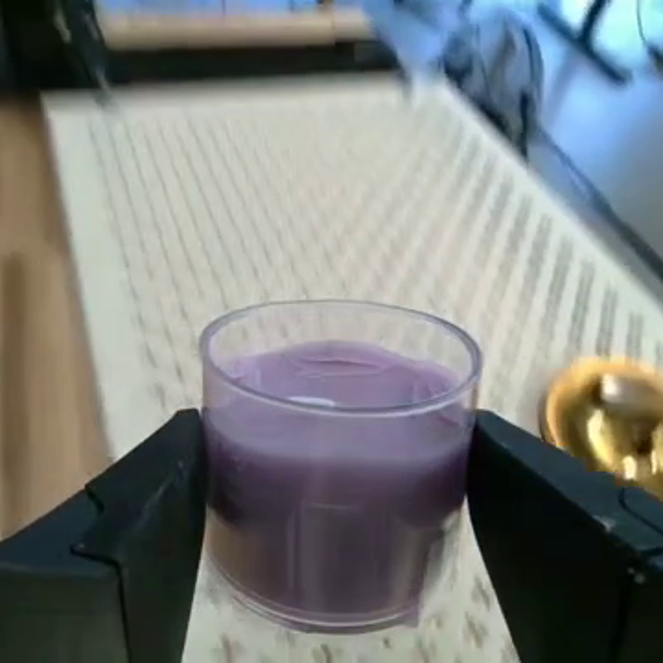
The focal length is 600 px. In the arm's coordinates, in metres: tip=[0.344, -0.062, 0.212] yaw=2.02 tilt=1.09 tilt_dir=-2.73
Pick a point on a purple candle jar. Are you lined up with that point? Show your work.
Purple candle jar: at (336, 459)
Spot straight below the gripper: (345, 433)
Gap right in the image ≈ -0.005 m
Gap up in the image ≈ -0.014 m
Image right, in the arm's axes = (cos(yaw), sin(yaw)) = (cos(2.02), sin(2.02)) = (-0.434, 0.901)
Image up, in the arm's axes = (-sin(yaw), cos(yaw)) = (-0.901, -0.434)
Move = gap right × image right + gap up × image up = -0.005 × (-0.434, 0.901) + (-0.014) × (-0.901, -0.434) = (0.015, 0.002) m
Goal = tip + move = (0.344, -0.062) + (0.015, 0.002) = (0.359, -0.060) m
Distance to move = √(0.015² + 0.002²) = 0.015 m
Lined up (within 0.02 m)? 0.015 < 0.02, so yes
